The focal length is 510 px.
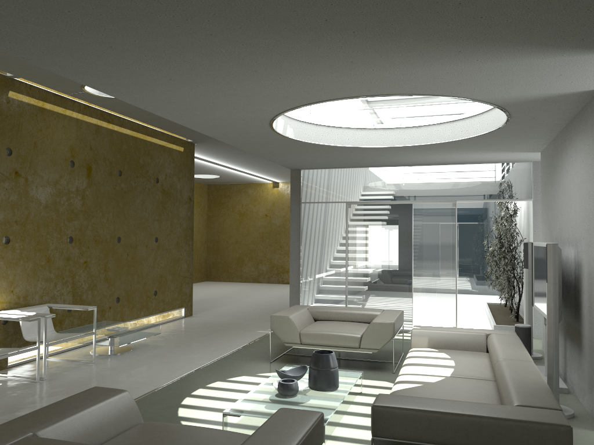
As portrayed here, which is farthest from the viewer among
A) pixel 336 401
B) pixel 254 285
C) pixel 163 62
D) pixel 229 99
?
pixel 254 285

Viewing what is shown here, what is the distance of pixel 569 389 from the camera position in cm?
515

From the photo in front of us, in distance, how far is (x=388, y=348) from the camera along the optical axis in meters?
7.01

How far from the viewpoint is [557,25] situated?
2.88 meters

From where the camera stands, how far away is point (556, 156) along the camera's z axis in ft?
19.4

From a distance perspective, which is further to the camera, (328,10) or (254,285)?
(254,285)

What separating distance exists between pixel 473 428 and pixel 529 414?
0.32 metres

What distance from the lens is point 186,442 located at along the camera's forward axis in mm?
2679

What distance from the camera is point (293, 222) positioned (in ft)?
29.6

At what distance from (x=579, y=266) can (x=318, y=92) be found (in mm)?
2926

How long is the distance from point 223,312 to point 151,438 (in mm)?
7640

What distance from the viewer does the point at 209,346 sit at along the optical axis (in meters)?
7.04

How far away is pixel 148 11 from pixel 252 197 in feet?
46.8

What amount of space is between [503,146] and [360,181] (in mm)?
2596

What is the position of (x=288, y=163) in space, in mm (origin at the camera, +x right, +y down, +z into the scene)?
(-144, -955, 8264)

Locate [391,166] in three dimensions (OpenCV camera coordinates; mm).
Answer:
(1569, -926, 8510)

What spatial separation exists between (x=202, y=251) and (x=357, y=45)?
47.7 feet

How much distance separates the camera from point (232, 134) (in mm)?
5972

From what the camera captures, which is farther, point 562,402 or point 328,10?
point 562,402

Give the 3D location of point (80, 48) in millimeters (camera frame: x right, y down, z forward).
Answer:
(-1381, -1111, 3289)

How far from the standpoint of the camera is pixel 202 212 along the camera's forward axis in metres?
17.1

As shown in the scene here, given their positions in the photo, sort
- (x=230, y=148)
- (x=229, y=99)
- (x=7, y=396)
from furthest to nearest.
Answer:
(x=230, y=148)
(x=7, y=396)
(x=229, y=99)

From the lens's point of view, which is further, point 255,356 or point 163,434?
point 255,356
